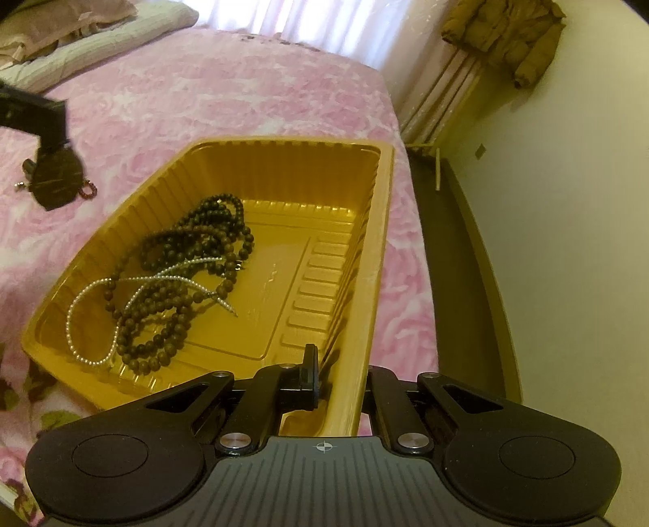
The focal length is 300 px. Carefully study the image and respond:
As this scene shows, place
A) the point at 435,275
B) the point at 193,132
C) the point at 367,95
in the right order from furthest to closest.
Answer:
1. the point at 435,275
2. the point at 367,95
3. the point at 193,132

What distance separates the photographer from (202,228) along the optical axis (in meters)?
0.24

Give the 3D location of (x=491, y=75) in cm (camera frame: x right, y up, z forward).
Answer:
(98.9, 121.9, 130.3)

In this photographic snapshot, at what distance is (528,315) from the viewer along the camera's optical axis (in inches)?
40.99

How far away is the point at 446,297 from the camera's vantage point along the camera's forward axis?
124.1cm

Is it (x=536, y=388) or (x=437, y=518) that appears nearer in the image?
(x=437, y=518)

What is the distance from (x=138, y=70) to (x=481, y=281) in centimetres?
161.1

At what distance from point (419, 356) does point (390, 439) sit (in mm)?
212

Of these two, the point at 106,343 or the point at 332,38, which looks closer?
the point at 106,343

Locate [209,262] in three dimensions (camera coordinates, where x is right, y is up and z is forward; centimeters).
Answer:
(-9.5, 1.4, 23.4)

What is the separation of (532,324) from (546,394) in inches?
11.78

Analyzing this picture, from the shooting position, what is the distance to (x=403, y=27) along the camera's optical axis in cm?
121.9

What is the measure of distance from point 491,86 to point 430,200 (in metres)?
0.87

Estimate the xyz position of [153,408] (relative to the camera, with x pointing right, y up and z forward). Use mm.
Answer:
(-44, -33, 63)

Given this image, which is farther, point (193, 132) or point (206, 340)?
point (193, 132)

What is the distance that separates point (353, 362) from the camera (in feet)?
0.34

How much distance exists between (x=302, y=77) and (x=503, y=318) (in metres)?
1.22

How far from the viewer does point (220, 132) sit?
15.82 inches

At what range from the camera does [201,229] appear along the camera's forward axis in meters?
0.24

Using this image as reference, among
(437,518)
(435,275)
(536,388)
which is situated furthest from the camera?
(435,275)

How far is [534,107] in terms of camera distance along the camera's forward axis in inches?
44.05

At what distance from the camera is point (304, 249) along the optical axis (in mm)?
246

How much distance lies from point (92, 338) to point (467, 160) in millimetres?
2064
